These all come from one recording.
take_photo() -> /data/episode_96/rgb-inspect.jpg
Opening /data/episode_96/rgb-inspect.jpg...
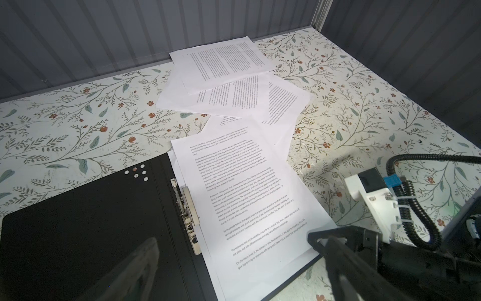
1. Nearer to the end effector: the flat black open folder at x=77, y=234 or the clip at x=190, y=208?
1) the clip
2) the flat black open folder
1)
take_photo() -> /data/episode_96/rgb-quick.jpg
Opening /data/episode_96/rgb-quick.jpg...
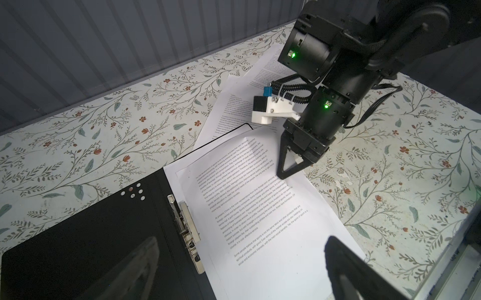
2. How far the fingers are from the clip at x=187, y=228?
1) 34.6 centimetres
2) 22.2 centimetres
2)
